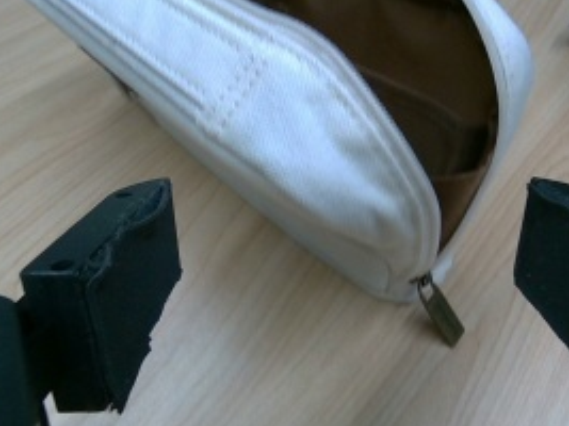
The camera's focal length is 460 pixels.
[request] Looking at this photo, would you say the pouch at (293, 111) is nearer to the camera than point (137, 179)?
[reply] yes
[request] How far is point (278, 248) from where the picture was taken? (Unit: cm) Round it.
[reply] Looks like 20 centimeters.
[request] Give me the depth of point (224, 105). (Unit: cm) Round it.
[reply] Point (224, 105) sits about 12 centimeters away.
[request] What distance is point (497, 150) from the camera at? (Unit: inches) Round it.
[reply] About 5 inches from the camera.
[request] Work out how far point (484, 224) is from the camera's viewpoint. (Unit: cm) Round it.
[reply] Approximately 20 centimeters.
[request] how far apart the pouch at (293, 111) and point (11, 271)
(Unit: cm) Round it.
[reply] Just about 16 centimeters.
